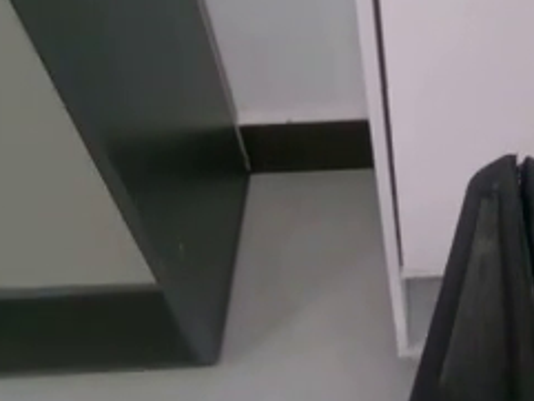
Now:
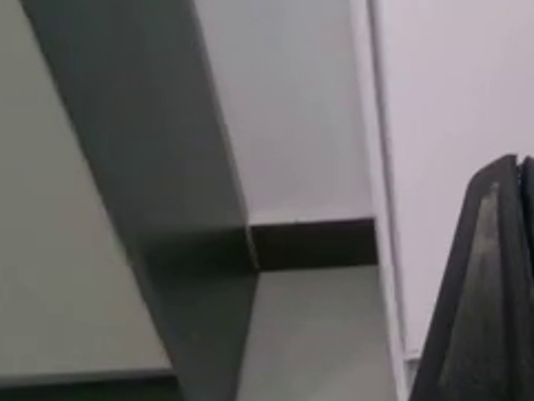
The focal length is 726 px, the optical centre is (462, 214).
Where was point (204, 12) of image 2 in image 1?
out of view
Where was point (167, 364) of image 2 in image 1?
[152, 280]
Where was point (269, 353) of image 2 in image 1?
[261, 260]
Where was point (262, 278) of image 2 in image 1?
[254, 180]
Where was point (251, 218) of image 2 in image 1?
[240, 118]
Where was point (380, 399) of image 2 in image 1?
[377, 314]
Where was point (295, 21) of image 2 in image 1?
out of view
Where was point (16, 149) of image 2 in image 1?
out of view
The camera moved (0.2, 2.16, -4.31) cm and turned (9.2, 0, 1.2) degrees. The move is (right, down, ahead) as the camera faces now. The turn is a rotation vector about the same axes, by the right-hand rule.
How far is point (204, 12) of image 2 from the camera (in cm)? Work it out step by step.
In image 1: out of view, so can't triangulate
Depth by eye: about 67.4 cm
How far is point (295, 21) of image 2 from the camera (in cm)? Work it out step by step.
In image 1: out of view, so can't triangulate
Depth by eye: about 68.9 cm
